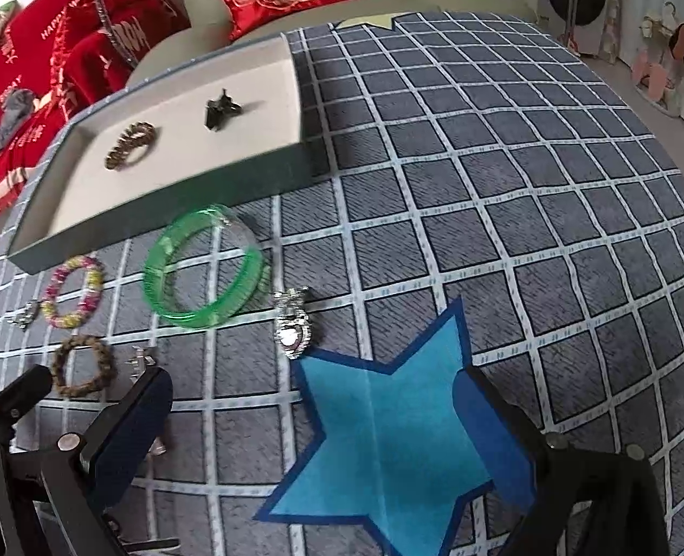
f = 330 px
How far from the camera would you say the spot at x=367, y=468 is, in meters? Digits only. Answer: 0.125
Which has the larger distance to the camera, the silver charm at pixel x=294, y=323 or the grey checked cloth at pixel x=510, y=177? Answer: grey checked cloth
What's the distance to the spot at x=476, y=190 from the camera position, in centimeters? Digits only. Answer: 18.4
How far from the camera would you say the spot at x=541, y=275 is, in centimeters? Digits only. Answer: 15.3
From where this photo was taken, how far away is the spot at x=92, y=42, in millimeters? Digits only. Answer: 538
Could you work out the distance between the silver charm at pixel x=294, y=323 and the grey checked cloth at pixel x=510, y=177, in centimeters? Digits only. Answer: 15.7
